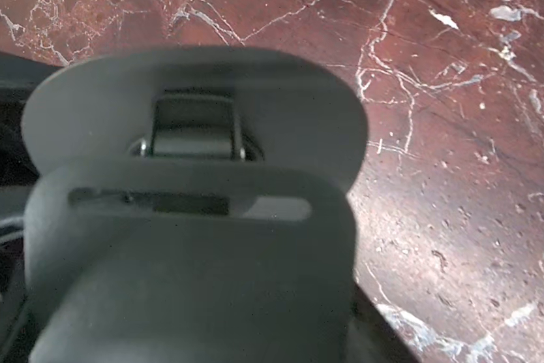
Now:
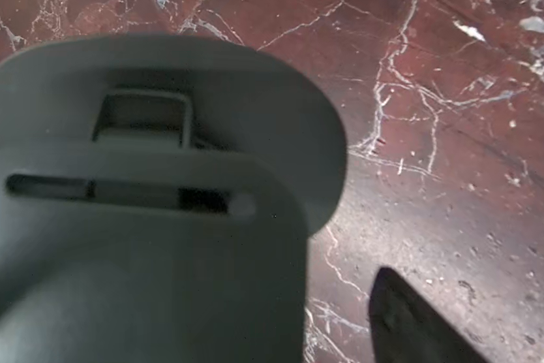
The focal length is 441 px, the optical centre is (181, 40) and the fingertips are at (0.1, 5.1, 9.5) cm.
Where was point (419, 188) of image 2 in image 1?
[397, 166]
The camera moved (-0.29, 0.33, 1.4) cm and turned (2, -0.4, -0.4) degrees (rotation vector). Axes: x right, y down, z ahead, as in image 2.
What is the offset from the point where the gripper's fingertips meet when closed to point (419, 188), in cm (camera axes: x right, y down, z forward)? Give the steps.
In image 1: (397, 166)
Lens distortion: small
With the camera's turn undone = (397, 166) rotated by (-2, 0.4, 0.4) degrees = (402, 185)
Disparity in x = 402 − 419 = -17 px
Pixels from centre = 402 − 181 = 221 px
Depth = (focal length × move right − pixels from centre × move ahead) / disparity = (441 × (-0.29) − 221 × 1.4) / (-17) = (-127.89 − 309.4) / (-17) = -437.29 / (-17) = 25.7 cm
Right of the camera ≈ 13.9 cm
Down from the camera ≈ 8.1 cm
From the fingertips = (right, down, depth) − fingertips = (13.9, 8.1, 25.7) − (0.1, 5.1, 9.5) = (13.8, 3.0, 16.2) cm
Between the fingers? no
